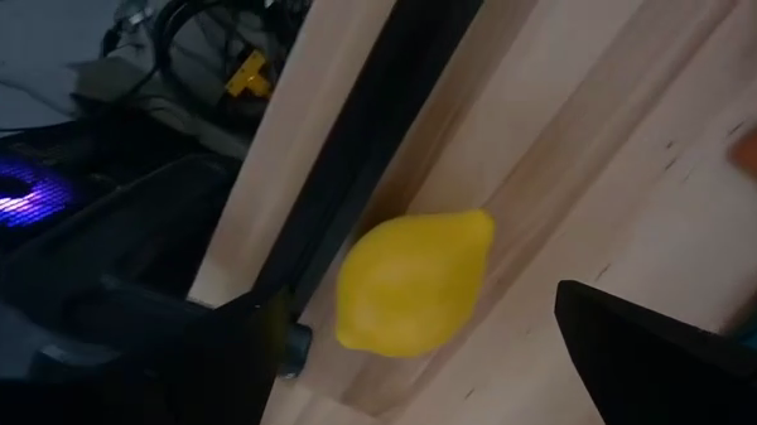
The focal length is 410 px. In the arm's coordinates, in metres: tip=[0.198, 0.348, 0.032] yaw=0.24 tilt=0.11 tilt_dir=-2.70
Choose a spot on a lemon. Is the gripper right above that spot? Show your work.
Lemon: pixel (411, 280)
Going straight down, the gripper lands at: (427, 285)
Gap right in the image ≈ -0.005 m
Gap up in the image ≈ 0.002 m
Image right, in the arm's axes = (cos(yaw), sin(yaw)) = (cos(0.24), sin(0.24)) = (0.971, 0.238)
Image up, in the arm's axes = (-sin(yaw), cos(yaw)) = (-0.238, 0.971)
Move = gap right × image right + gap up × image up = -0.005 × (0.971, 0.238) + 0.002 × (-0.238, 0.971) = (-0.005, 0.001) m
Goal = tip + move = (0.198, 0.348) + (-0.005, 0.001) = (0.193, 0.349) m
Length of the move = √((-0.005)² + 0.001²) = 0.005 m
Lined up (within 0.02 m)? 0.005 < 0.02, so yes
